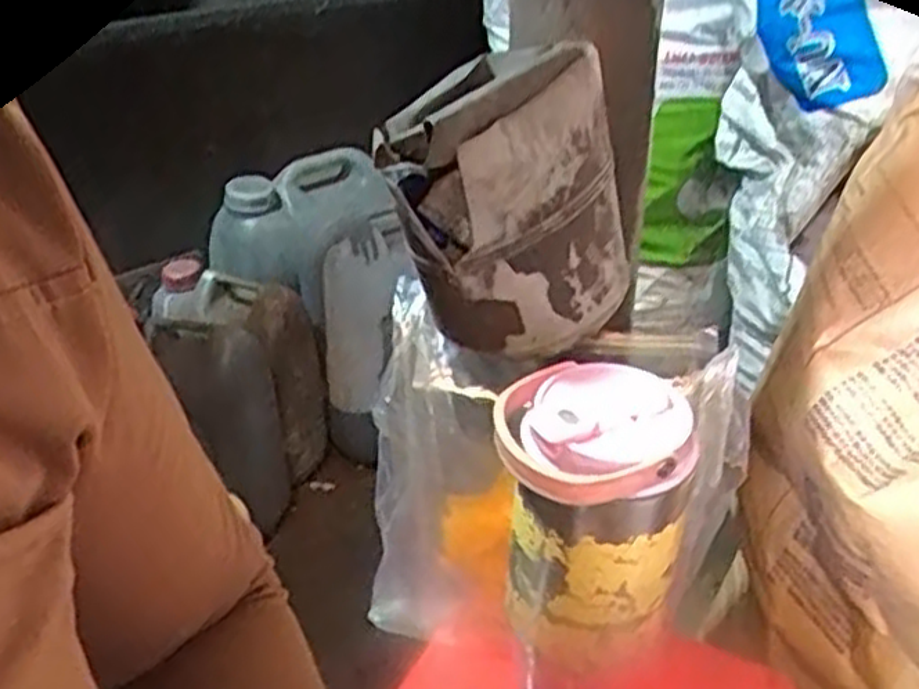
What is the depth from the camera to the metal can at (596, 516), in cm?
49.2
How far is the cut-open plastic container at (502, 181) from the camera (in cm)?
48.5
